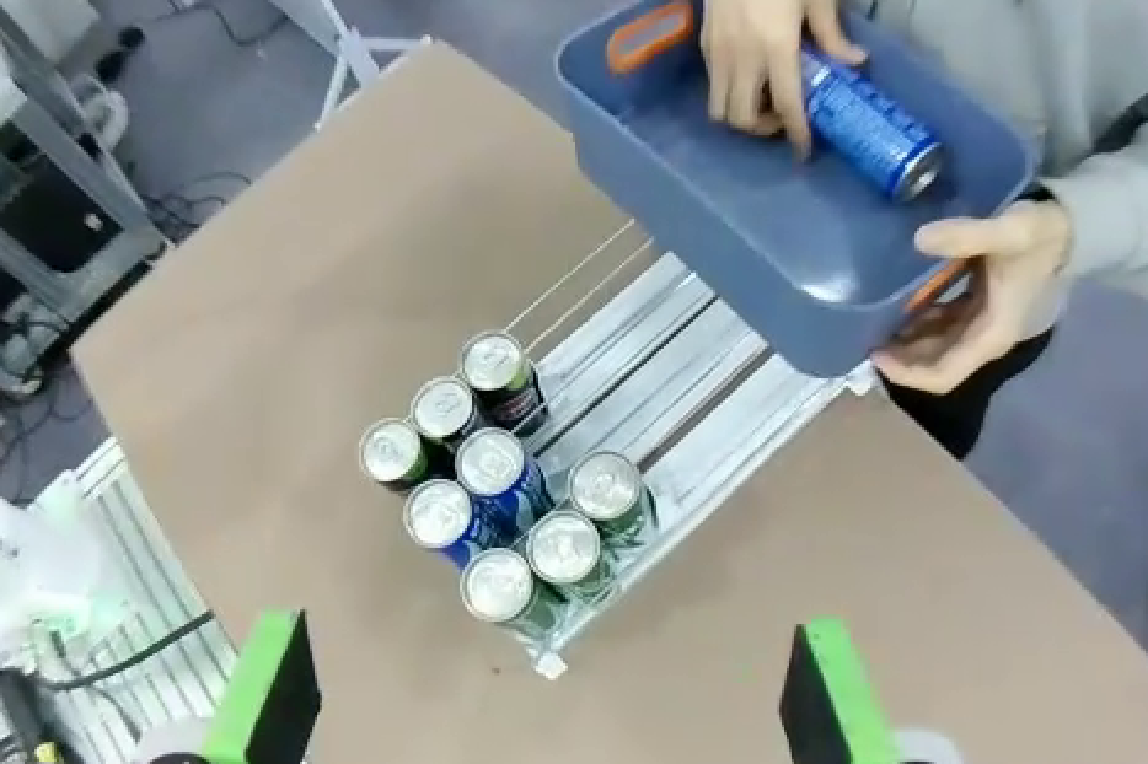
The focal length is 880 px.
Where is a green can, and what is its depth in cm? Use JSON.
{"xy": [500, 590], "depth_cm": 60.7}
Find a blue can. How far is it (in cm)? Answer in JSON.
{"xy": [866, 124], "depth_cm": 51.5}
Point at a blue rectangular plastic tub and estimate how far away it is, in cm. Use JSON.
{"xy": [844, 276], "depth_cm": 54.8}
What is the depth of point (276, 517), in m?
0.83
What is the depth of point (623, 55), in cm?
58.8
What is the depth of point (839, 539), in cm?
70.3
